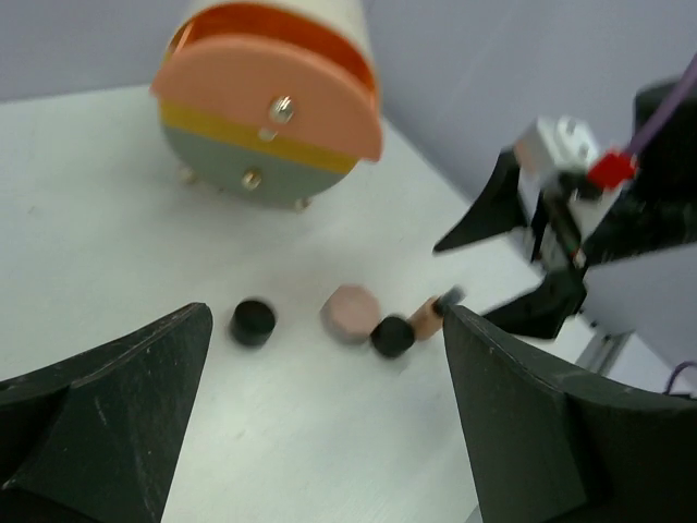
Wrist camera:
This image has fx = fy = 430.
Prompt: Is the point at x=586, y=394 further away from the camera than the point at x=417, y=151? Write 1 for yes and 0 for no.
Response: 0

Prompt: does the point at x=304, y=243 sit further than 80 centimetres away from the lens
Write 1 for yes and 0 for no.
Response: 0

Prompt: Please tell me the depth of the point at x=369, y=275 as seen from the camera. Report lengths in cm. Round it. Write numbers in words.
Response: Fifty-three centimetres.

